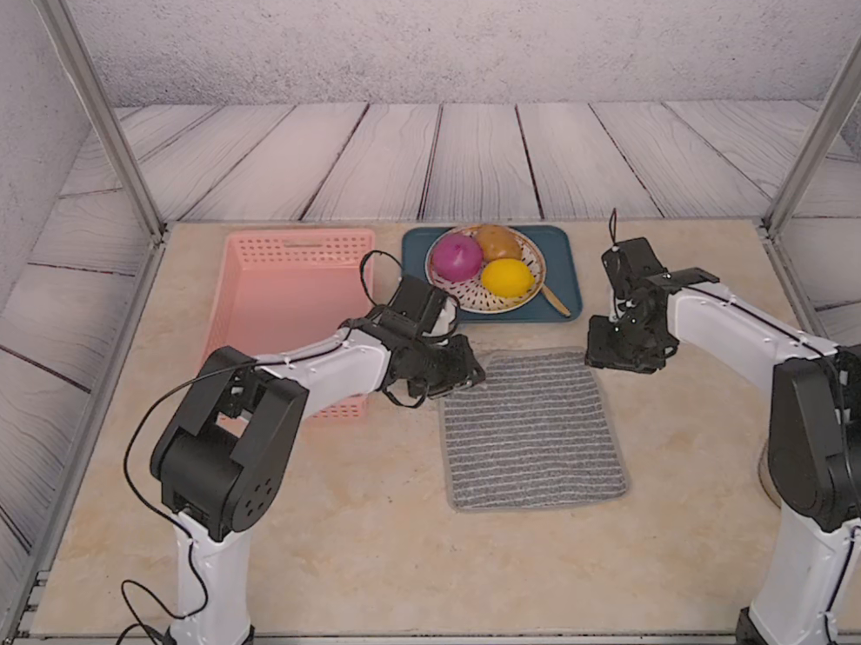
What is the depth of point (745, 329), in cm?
60.8
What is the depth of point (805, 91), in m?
1.063
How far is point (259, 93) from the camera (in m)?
1.068
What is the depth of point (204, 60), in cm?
102.4
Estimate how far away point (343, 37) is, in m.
0.996
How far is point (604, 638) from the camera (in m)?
0.811
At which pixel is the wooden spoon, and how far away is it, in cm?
(548, 294), 112.5 cm
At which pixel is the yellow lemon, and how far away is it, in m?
(503, 277), 1.100 m
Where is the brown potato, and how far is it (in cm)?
(498, 242), 113.8 cm
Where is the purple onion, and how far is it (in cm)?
(457, 257), 109.5 cm
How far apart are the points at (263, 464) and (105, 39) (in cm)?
77.4
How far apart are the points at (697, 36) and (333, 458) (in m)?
0.826
